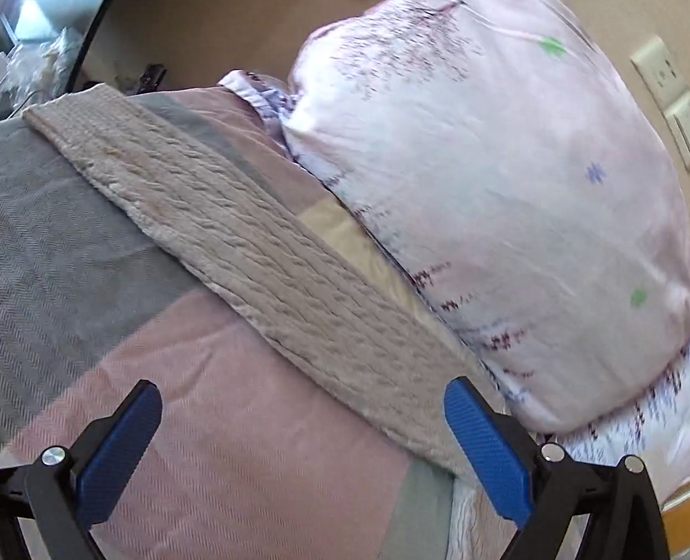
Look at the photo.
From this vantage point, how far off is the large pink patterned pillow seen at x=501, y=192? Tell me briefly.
About 9.7 inches from the camera.
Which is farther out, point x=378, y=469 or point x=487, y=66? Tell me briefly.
Probably point x=487, y=66.
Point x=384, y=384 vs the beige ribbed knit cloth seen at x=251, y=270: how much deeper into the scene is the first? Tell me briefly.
Point x=384, y=384 is 1.1 inches farther back.
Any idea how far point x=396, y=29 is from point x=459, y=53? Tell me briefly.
About 2.5 inches.
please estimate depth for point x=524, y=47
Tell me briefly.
Depth: 8.6 inches.
